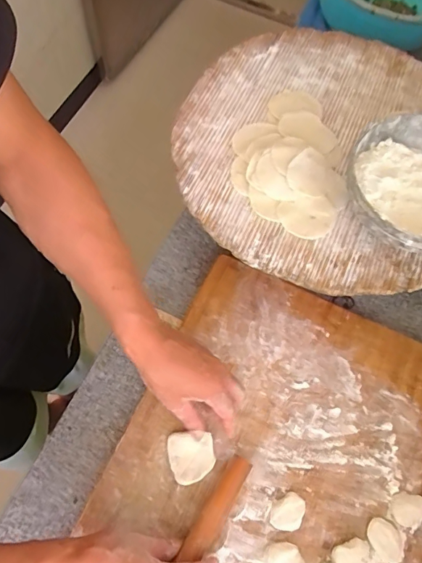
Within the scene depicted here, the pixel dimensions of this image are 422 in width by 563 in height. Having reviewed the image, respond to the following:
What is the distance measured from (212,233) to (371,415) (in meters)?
0.306

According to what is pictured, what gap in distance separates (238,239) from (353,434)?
0.282 m

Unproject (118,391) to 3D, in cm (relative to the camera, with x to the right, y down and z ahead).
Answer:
(-12.3, 14.6, 54.5)

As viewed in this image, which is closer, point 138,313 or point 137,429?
point 138,313

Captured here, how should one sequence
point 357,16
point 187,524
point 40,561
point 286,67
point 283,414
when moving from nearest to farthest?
point 40,561
point 187,524
point 283,414
point 286,67
point 357,16

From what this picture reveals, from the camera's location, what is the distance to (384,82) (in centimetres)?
61.8

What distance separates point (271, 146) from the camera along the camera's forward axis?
541 mm

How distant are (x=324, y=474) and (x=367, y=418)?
0.295 ft

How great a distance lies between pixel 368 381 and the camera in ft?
1.791

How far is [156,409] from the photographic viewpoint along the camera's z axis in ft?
1.694

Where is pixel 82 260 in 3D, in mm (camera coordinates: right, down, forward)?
(-128, -21, 410)

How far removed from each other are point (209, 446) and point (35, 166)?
0.365 metres

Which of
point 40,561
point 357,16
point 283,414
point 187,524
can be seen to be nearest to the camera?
point 40,561

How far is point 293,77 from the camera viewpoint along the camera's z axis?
0.619 metres

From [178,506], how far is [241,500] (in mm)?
75

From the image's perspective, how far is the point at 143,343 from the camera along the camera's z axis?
42.8 cm

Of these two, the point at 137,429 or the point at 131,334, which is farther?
the point at 137,429

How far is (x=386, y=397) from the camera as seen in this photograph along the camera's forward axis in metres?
0.540

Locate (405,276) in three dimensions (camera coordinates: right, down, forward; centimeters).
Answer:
(23.2, -0.5, 50.1)

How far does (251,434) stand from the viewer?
1.688 ft

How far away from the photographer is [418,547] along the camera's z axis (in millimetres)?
475

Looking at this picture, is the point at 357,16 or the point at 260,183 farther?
the point at 357,16

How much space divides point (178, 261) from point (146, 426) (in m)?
0.242
